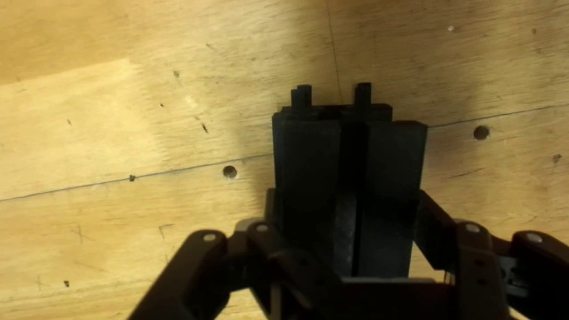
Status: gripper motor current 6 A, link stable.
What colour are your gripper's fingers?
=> Black
How far is point (138, 258) away from the black plate near (311, 164), in cm?
=> 18.1 centimeters
Does point (21, 114) appear closer to the camera than the black plate near (311, 164) in this picture?
=> Nope
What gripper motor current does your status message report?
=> The gripper motor current is 6 A.
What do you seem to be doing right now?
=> I seem to be hovering over a surface with nothing clearly in my grip.
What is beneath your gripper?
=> A wooden surface
